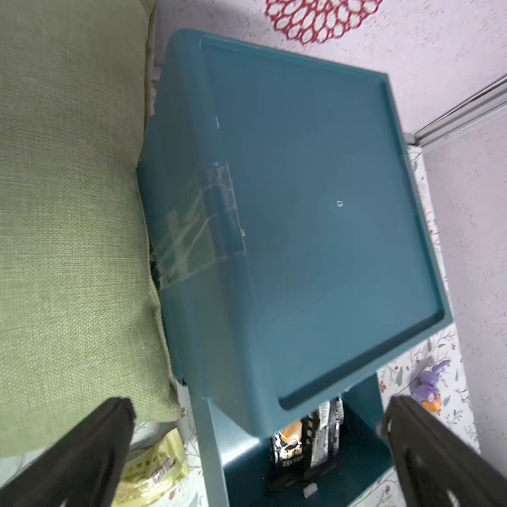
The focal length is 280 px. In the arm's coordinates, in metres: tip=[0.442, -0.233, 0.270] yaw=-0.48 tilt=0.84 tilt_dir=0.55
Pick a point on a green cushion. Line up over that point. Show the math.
Green cushion: at (20, 303)
Where the gripper would land: (161, 353)
Error right in the image ~ -0.097 m
Error up in the image ~ 0.037 m
Image right, in the arm's axes = (cos(yaw), sin(yaw)) = (cos(-0.48), sin(-0.48)) = (0.887, -0.462)
Image up, in the arm's axes = (-sin(yaw), cos(yaw)) = (0.462, 0.887)
Move = error right * image right + error up * image up = -0.097 * (0.887, -0.462) + 0.037 * (0.462, 0.887) = (-0.069, 0.078) m
Goal = tip + move = (0.442, -0.233) + (-0.069, 0.078) = (0.373, -0.155) m
Distance to move = sqrt((-0.069)**2 + 0.078**2) = 0.104 m
Lined up before moving (within 0.02 m)? 0.104 >= 0.02, so no
